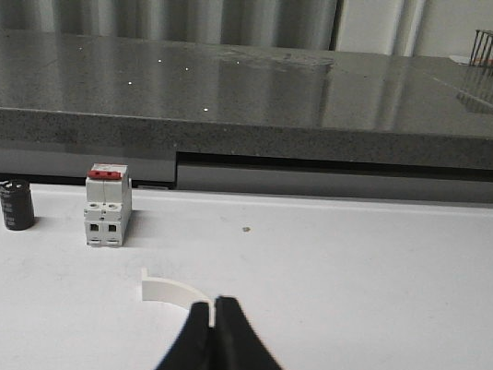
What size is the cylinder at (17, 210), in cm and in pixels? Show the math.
Real size ≈ 5.2 cm
Edges: (12, 180), (21, 229)
Size in the image = √((21 - 12)² + (229 - 180)²) = 50 px
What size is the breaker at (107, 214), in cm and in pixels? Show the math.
Real size ≈ 8.3 cm
Edges: (106, 245), (109, 164)
Size in the image = √((109 - 106)² + (245 - 164)²) = 81 px
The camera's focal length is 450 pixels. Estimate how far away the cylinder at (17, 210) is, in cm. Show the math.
Depth = focal length × real size / size in the image = 450 × 5.2 / 50 = 46.8 cm
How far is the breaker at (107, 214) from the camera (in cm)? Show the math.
Depth = focal length × real size / size in the image = 450 × 8.3 / 81 = 46.1 cm
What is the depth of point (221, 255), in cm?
46.7
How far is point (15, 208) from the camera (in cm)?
46.8
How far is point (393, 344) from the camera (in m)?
0.372
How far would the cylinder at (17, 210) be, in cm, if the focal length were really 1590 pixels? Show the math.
Depth = focal length × real size / size in the image = 1590 × 5.2 / 50 = 165.4 cm
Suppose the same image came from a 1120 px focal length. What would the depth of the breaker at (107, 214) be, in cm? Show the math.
Depth = focal length × real size / size in the image = 1120 × 8.3 / 81 = 114.8 cm
